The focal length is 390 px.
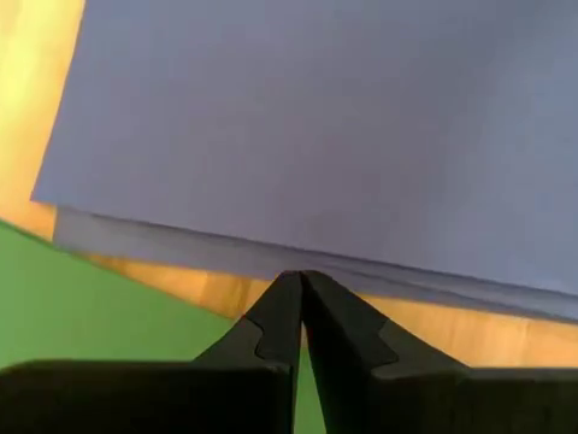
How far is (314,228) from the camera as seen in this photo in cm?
9.8

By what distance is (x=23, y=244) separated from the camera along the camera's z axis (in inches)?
4.12

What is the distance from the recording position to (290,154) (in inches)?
3.96

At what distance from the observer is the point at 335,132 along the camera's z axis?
0.329 feet

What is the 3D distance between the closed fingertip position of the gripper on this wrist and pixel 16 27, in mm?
114

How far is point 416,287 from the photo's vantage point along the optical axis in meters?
0.096

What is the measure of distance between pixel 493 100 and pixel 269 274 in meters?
0.069

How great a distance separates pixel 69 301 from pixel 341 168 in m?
0.081

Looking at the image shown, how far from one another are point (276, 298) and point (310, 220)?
24mm

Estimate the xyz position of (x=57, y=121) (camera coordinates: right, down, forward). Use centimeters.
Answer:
(-6.7, -2.8, 10.8)

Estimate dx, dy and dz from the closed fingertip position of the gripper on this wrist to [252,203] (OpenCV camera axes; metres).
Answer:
(-0.014, -0.024, -0.010)

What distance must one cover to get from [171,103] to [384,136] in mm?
58

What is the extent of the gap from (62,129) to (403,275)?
0.101 meters

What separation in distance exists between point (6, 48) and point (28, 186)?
0.042m

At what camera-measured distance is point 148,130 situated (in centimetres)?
10.5

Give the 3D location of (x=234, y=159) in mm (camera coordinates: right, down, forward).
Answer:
(-14, -15, 102)

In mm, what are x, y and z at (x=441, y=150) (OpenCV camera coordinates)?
(37, -16, 97)

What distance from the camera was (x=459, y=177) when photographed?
96 mm

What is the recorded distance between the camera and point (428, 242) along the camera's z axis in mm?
95

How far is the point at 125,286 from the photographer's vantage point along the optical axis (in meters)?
0.101

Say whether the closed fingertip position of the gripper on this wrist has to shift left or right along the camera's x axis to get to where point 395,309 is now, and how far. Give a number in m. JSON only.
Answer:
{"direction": "right", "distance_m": 0.021}
